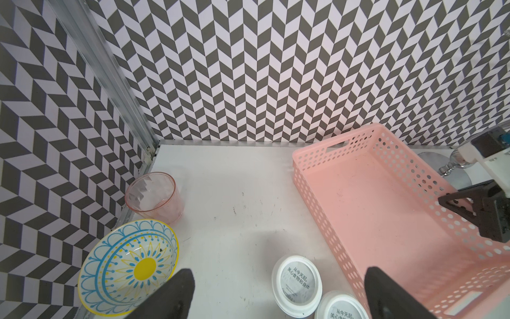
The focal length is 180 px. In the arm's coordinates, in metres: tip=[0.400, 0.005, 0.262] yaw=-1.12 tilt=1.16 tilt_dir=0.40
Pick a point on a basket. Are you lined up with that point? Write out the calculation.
Basket: pixel (370, 189)
Going straight down, the gripper lands at: (251, 307)
Error right in the image ≈ 0.277 m
Error up in the image ≈ 0.215 m
Image right, in the arm's axes = (cos(yaw), sin(yaw)) = (cos(-1.12), sin(-1.12)) = (0.436, -0.900)
Image up, in the arm's axes = (-sin(yaw), cos(yaw)) = (0.900, 0.436)
Move = error right * image right + error up * image up = 0.277 * (0.436, -0.900) + 0.215 * (0.900, 0.436) = (0.314, -0.156) m
Goal = tip + move = (0.400, 0.005) + (0.314, -0.156) = (0.714, -0.151) m
Distance to move = sqrt(0.314^2 + (-0.156)^2) = 0.351 m
Lined up (within 0.02 m)? 0.351 >= 0.02, so no
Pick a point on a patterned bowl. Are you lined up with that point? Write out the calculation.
Patterned bowl: pixel (130, 263)
Going straight down, the gripper lands at: (251, 307)
Error right in the image ≈ -0.201 m
Error up in the image ≈ 0.054 m
Image right, in the arm's axes = (cos(yaw), sin(yaw)) = (cos(-1.12), sin(-1.12)) = (0.436, -0.900)
Image up, in the arm's axes = (-sin(yaw), cos(yaw)) = (0.900, 0.436)
Move = error right * image right + error up * image up = -0.201 * (0.436, -0.900) + 0.054 * (0.900, 0.436) = (-0.039, 0.204) m
Goal = tip + move = (0.400, 0.005) + (-0.039, 0.204) = (0.361, 0.209) m
Distance to move = sqrt((-0.039)^2 + 0.204^2) = 0.208 m
Lined up (within 0.02 m)? 0.208 >= 0.02, so no
